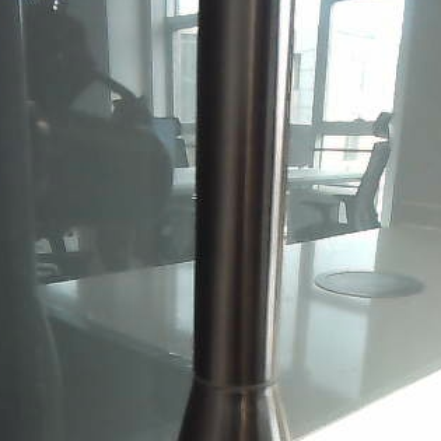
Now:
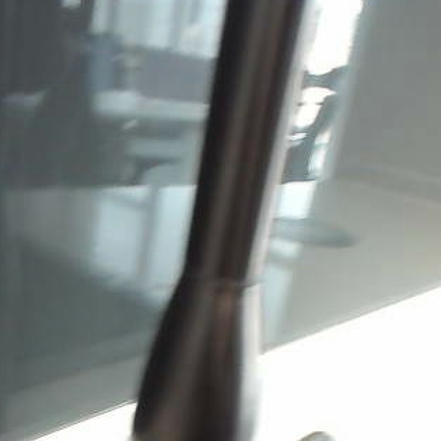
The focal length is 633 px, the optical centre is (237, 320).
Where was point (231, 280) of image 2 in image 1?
[244, 385]
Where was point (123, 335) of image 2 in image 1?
[173, 427]
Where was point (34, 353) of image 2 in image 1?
out of view
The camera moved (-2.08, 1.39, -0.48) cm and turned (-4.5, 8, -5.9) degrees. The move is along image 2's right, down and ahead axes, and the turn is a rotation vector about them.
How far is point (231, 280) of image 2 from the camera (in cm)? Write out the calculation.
Match in image 1: (244, 385)
Lens distortion: small
With the camera's turn undone = (244, 385) rotated by (4.5, -8, 5.9) degrees = (151, 331)
Shift in x = 151 - 231 = -80 px
Pixels from centre = 151 - 237 = -86 px
Depth = (focal length * move right - pixels from centre * move ahead) / shift = (633 * (-2.08) - (-86) * (-0.48)) / (-80) = (-1316.64 - 41.28) / (-80) = -1357.92 / (-80) = 17.0 cm
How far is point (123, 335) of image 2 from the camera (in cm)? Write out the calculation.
Match in image 1: (173, 427)
Lens distortion: small
With the camera's turn undone = (173, 427) rotated by (4.5, -8, 5.9) degrees = (75, 367)
Shift in x = 75 - 123 = -48 px
Pixels from centre = 75 - 237 = -162 px
Depth = (focal length * move right - pixels from centre * move ahead) / shift = (633 * (-2.08) - (-162) * (-0.48)) / (-48) = (-1316.64 - 77.76) / (-48) = -1394.4 / (-48) = 29.1 cm
